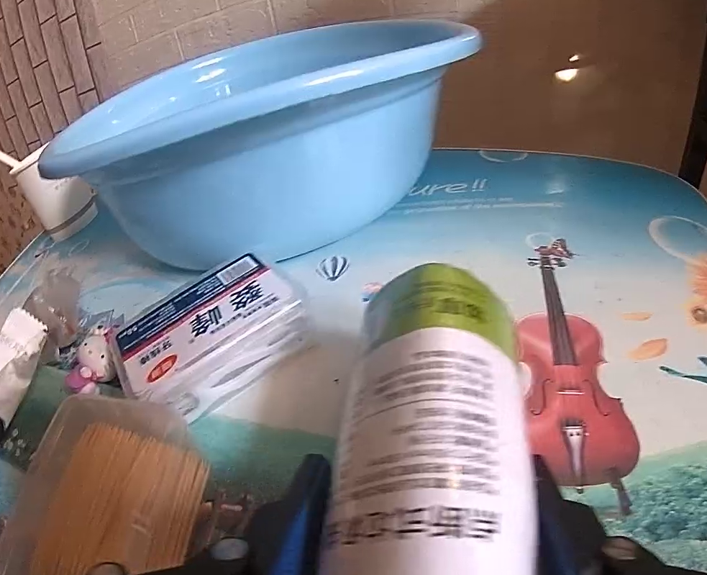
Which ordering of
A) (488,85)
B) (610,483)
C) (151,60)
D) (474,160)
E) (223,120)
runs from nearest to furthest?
(610,483) → (223,120) → (474,160) → (488,85) → (151,60)

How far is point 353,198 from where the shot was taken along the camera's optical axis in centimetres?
19.8

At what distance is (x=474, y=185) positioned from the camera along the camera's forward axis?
0.260 m

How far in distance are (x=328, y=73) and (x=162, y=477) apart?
0.470 ft

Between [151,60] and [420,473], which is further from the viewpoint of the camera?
[151,60]

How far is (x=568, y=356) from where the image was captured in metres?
0.147

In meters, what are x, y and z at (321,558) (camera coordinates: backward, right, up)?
(-0.078, -0.008, -0.055)

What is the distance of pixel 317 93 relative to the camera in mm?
134

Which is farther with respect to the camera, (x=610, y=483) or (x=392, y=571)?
(x=610, y=483)

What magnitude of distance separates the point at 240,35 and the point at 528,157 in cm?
61.2

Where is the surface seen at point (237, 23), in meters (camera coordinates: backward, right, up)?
(-0.649, -0.215, 0.460)

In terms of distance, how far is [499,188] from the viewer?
0.252 meters

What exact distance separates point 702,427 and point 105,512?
207 millimetres

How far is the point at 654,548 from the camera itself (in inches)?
3.39

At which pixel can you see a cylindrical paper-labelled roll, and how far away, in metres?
[436, 445], 0.082 metres

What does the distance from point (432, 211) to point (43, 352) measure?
9.48 inches

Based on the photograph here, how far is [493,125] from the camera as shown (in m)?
0.663

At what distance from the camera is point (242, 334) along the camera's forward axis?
152mm
